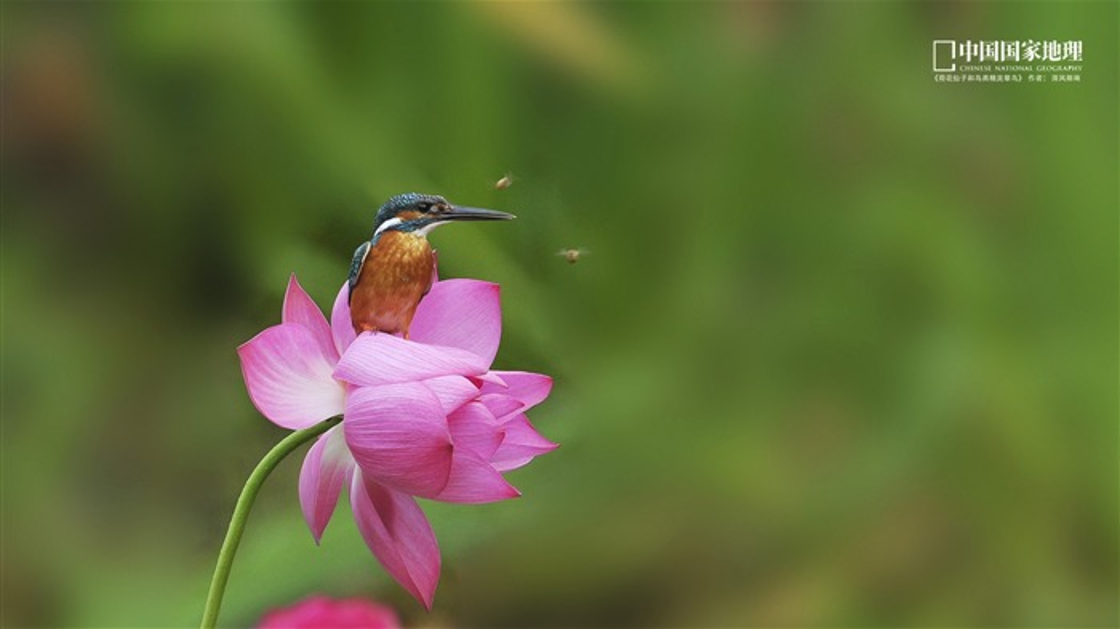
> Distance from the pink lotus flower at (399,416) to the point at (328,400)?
60 millimeters
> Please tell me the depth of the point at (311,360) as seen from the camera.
1043 millimeters
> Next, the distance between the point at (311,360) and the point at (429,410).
86 millimeters
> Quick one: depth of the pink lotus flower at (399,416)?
997 millimeters
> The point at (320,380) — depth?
1041 millimeters
